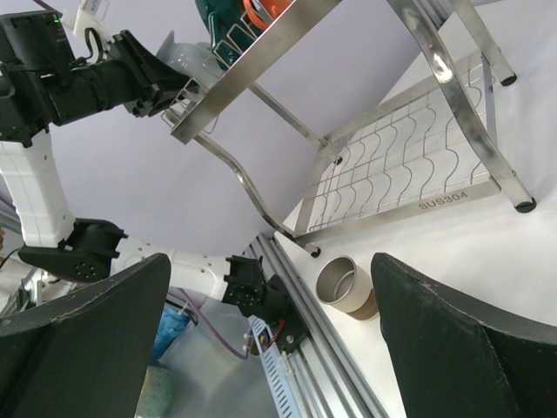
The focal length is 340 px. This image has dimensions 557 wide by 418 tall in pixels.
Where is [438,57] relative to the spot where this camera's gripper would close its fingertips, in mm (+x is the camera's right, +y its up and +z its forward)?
(169, 180, 201)

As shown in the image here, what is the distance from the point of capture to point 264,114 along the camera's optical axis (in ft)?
2.765

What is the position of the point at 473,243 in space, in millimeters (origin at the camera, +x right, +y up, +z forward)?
(263, -43, 458)

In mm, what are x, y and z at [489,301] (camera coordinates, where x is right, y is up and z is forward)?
(251, -107, 401)

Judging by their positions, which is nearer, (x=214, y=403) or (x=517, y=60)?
(x=517, y=60)

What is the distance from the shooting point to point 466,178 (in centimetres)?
46.2

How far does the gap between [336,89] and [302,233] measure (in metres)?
0.415

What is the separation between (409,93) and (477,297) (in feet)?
1.347

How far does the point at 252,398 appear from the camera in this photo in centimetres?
61.9

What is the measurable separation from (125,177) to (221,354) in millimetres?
474

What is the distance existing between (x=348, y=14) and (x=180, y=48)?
493mm

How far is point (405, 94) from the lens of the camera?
661mm

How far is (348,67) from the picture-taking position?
0.857 meters

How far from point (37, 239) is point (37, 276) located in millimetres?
326

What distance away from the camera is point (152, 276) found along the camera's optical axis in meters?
0.127

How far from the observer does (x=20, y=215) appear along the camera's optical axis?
1.597 feet

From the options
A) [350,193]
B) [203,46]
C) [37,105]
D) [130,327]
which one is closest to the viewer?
[130,327]

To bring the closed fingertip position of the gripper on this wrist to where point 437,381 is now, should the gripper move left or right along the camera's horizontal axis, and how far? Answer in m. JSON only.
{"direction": "right", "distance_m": 0.046}

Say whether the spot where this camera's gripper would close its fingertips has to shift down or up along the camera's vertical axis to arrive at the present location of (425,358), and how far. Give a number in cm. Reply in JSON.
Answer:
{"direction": "down", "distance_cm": 2.2}

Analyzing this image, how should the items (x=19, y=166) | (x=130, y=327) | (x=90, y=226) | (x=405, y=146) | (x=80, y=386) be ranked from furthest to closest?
(x=405, y=146), (x=90, y=226), (x=19, y=166), (x=130, y=327), (x=80, y=386)

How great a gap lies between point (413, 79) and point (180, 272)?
0.673 metres

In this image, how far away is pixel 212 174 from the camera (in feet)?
2.837

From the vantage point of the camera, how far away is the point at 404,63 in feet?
2.931

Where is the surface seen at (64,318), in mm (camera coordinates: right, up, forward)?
(-49, -25, 78)

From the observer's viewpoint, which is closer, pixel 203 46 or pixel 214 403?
pixel 203 46

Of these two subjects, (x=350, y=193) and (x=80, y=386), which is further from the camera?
(x=350, y=193)

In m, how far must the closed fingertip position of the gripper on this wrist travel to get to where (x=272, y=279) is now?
0.628
